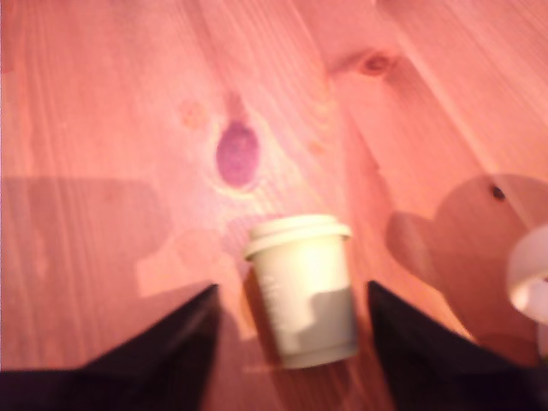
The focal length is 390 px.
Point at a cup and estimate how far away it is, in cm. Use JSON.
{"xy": [297, 256], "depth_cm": 11.3}
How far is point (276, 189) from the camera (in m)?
0.160
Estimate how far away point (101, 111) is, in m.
0.169
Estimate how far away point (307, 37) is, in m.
0.204
